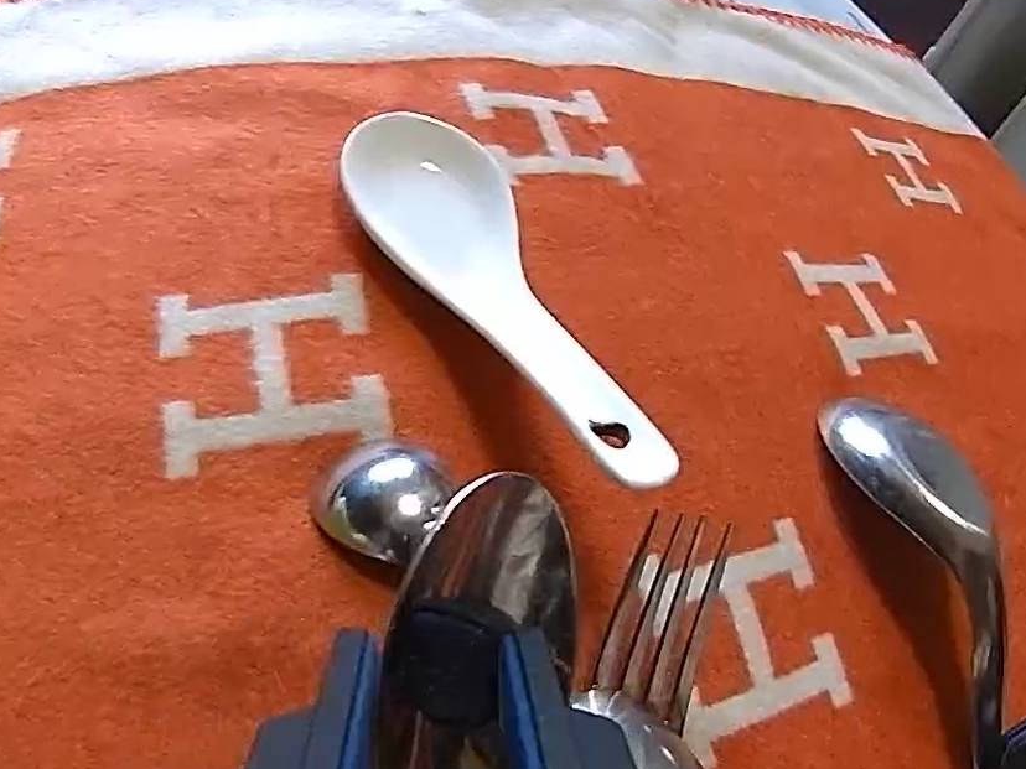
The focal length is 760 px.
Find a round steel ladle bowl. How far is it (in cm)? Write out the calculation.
Position in the image: (382, 500)
Endpoints: (346, 548), (411, 443)
Size in pixels = √((411 - 346)² + (548 - 443)²) = 123 px
Physical size ≈ 2.4 cm
Distance from the camera = focal length · physical size / size in pixels = 760 · 2.4 / 123 = 14.8 cm
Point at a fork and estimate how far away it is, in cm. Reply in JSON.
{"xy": [661, 618], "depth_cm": 14.3}
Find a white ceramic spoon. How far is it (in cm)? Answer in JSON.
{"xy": [493, 271], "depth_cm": 16.2}
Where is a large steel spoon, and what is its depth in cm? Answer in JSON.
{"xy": [475, 606], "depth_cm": 11.3}
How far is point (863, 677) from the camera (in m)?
0.14
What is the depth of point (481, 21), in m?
0.23
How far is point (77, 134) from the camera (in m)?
0.17
